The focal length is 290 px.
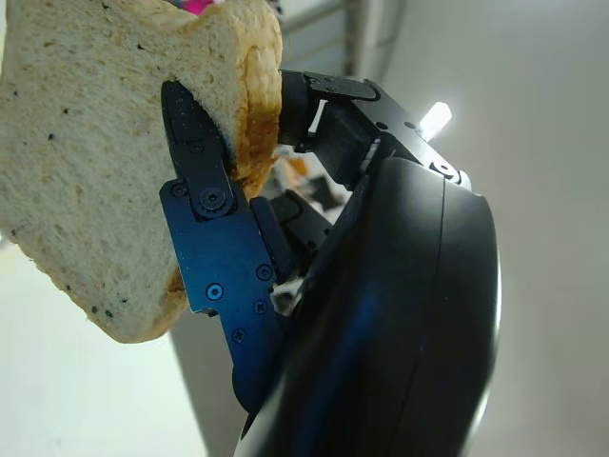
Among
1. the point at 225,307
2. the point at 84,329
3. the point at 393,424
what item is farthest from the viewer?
the point at 84,329

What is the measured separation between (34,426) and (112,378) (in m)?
0.13

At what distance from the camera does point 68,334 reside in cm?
41.8

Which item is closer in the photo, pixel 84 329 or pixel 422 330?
pixel 422 330

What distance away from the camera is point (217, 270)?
0.07 m

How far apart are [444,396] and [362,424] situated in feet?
0.06

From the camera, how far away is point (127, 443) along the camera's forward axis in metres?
0.44

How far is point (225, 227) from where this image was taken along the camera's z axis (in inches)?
3.03

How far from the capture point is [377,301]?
5.5 centimetres

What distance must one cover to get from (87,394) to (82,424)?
0.04 meters

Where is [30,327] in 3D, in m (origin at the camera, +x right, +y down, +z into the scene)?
(-0.354, 0.137, 0.374)

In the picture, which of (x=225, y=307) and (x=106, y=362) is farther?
(x=106, y=362)

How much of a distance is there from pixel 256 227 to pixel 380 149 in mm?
50

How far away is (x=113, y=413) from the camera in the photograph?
0.44 m

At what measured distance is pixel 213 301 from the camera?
0.07m

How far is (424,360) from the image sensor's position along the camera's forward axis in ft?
0.18

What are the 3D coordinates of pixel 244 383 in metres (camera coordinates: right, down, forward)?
(-0.013, 0.038, 0.069)

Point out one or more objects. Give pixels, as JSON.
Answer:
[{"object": "browned crust", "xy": [258, 95]}]
